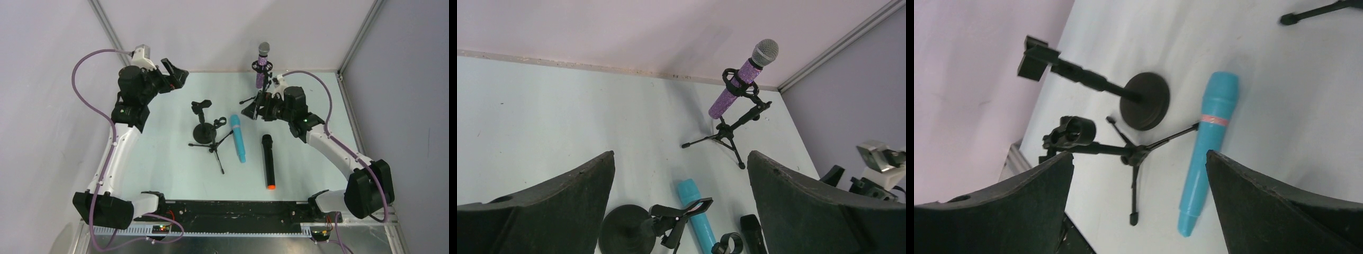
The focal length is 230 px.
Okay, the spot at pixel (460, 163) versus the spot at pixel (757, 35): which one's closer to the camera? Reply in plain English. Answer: The spot at pixel (460, 163) is the nearer one.
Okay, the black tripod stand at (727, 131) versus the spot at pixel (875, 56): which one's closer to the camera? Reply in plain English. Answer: The black tripod stand at (727, 131) is the nearer one.
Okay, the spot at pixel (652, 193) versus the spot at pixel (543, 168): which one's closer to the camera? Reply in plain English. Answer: The spot at pixel (543, 168) is the nearer one.
